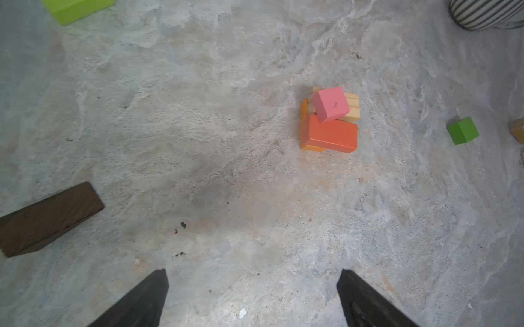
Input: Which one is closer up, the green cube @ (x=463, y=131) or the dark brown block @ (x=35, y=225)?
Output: It's the dark brown block.
